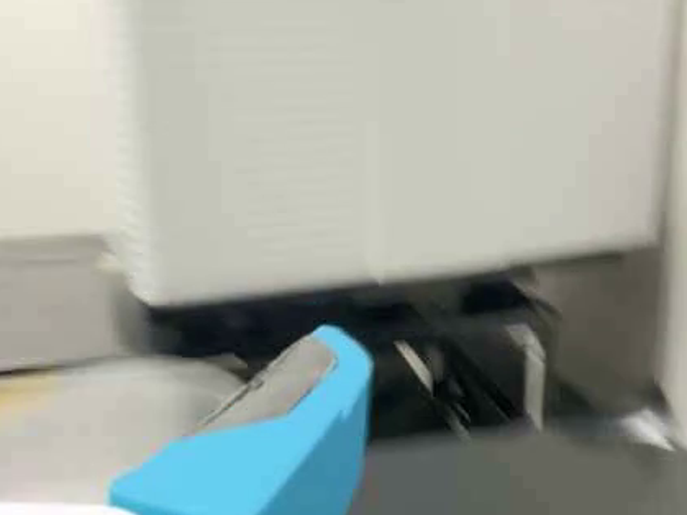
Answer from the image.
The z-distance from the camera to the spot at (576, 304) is 63.6 centimeters.
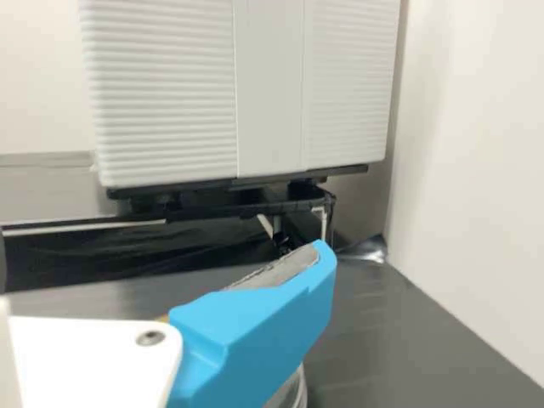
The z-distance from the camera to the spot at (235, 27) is 35.0 centimeters.
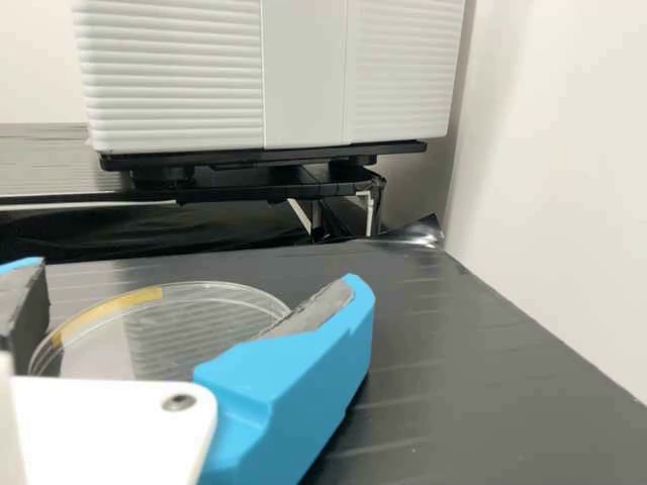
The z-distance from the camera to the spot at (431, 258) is 25.4 centimeters.
